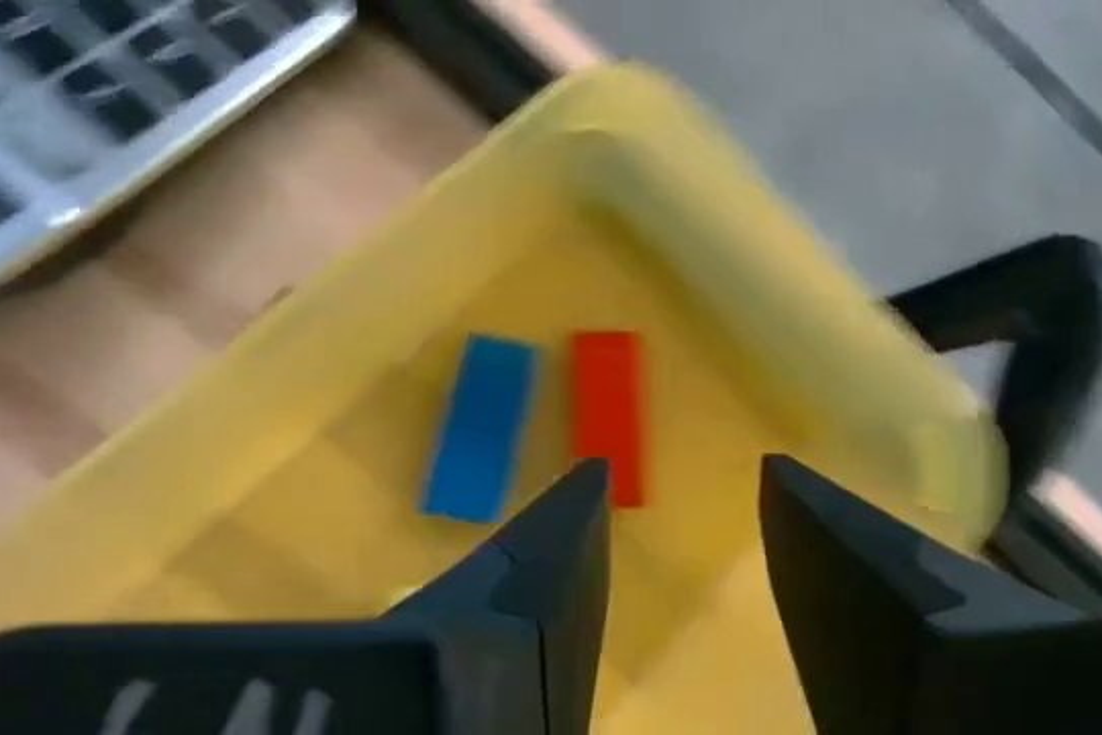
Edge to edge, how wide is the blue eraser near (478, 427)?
~0.8 inches

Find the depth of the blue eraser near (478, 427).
~6.8 inches

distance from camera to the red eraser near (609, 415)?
~7.1 inches

